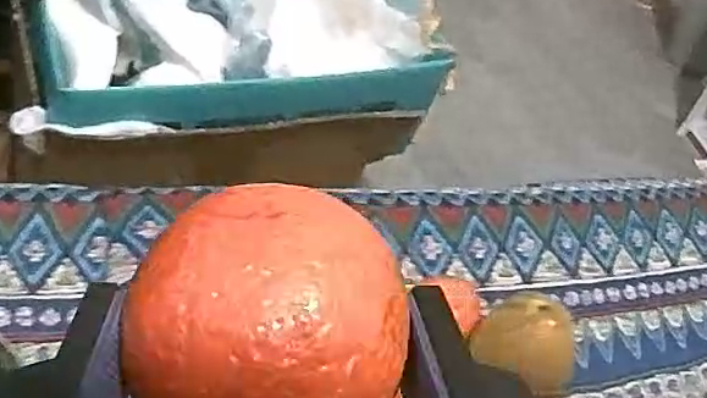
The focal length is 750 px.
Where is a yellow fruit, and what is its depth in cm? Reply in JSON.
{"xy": [524, 333], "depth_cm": 35.2}
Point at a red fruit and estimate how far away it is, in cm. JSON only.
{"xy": [266, 307], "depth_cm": 9.6}
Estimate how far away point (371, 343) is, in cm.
9.8
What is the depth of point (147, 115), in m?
0.562
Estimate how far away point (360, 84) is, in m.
0.620
